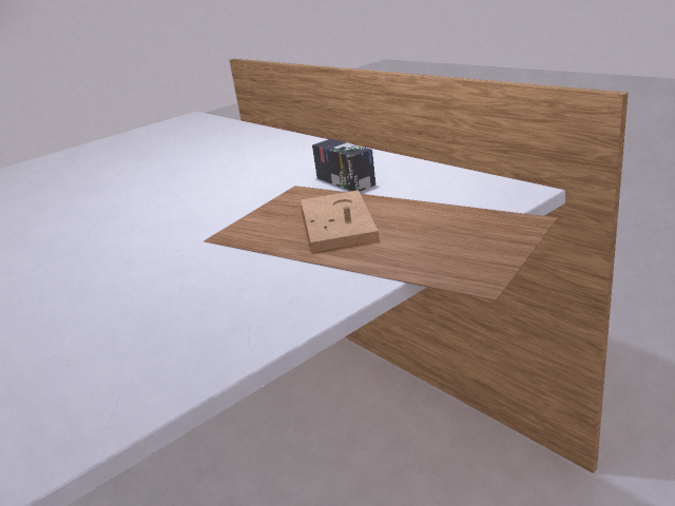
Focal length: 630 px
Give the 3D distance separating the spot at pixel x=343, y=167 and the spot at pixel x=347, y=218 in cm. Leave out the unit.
21
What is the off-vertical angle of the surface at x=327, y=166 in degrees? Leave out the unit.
0
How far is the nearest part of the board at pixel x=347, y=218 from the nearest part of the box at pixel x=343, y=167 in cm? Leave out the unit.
4
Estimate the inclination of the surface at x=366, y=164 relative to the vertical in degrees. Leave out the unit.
0
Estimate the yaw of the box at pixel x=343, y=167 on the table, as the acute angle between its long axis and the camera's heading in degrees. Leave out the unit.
33
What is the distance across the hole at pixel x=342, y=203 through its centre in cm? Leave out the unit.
4
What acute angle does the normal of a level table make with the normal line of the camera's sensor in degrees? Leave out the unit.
64
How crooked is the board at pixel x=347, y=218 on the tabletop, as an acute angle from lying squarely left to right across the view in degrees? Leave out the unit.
82
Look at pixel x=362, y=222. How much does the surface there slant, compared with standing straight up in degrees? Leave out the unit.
90
